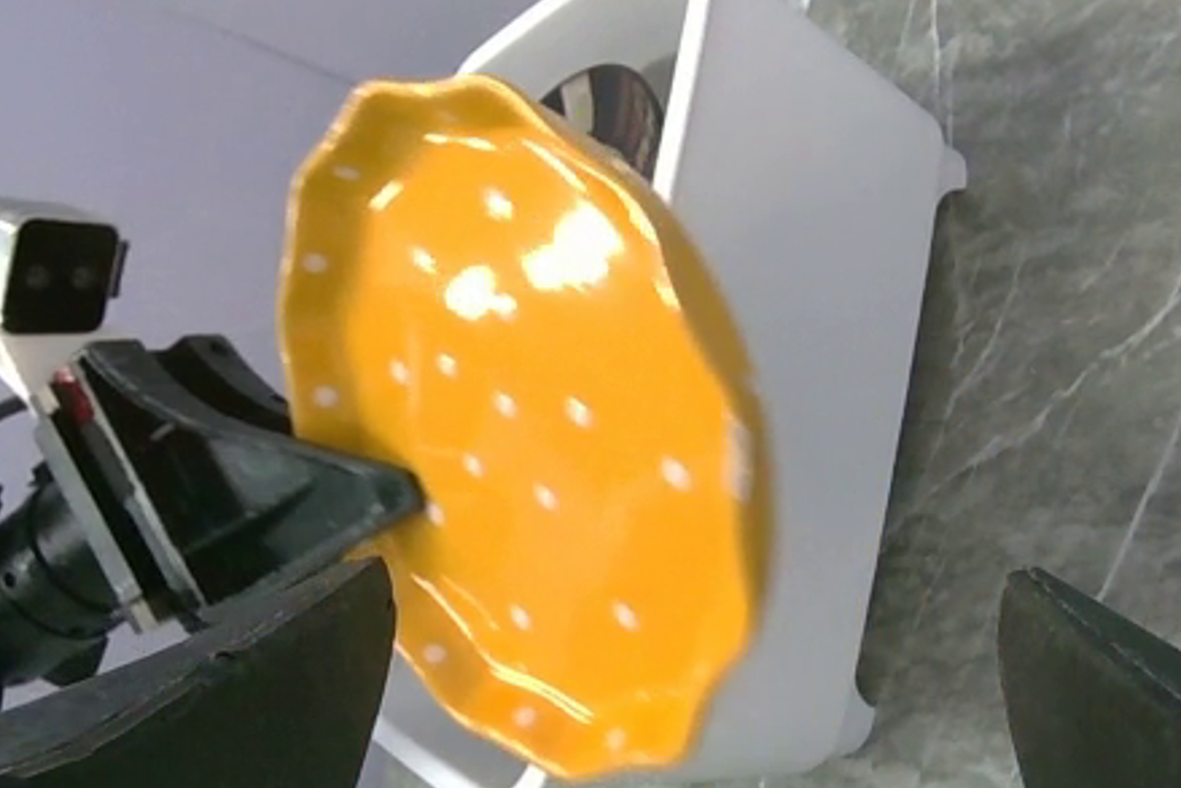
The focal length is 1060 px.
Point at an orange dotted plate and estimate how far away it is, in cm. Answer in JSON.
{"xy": [504, 324], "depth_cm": 29.0}
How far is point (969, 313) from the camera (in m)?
0.466
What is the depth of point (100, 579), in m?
0.363
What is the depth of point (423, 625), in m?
0.346
